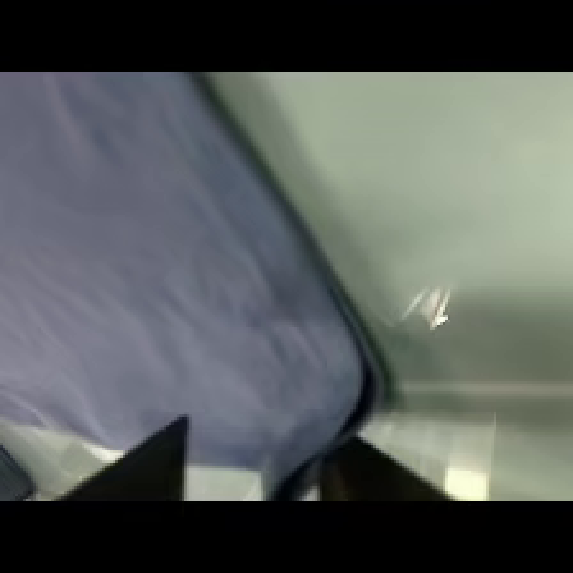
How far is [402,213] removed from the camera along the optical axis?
11.9 centimetres

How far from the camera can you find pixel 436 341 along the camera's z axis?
13.9 cm

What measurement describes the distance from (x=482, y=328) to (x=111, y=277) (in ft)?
0.41

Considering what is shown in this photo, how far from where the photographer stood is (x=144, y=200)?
0.544 ft

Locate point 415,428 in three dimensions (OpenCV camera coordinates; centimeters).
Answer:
(4.6, 3.1, 16.3)

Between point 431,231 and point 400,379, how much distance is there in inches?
1.92

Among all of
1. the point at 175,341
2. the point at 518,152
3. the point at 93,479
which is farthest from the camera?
the point at 175,341

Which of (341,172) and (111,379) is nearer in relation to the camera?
(341,172)

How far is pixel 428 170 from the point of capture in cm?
11.1

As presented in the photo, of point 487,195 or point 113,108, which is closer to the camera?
point 487,195

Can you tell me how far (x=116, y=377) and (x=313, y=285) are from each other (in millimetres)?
131

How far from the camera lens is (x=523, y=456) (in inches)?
5.78

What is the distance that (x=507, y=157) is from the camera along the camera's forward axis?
10.3 cm

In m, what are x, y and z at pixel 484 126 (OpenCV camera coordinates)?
(0.041, -0.033, 0.102)

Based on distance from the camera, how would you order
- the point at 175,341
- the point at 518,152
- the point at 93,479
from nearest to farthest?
the point at 518,152 < the point at 93,479 < the point at 175,341

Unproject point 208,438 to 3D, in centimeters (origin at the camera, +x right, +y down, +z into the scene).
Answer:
(-1.6, 4.9, 23.8)

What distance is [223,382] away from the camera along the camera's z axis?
0.673 ft

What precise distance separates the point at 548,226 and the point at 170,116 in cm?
8.7

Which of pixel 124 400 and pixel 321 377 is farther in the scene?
pixel 124 400

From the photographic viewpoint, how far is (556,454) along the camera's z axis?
0.14m

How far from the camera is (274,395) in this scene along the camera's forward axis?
193mm

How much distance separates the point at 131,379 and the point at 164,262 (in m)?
0.08

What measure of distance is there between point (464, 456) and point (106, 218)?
0.13 metres
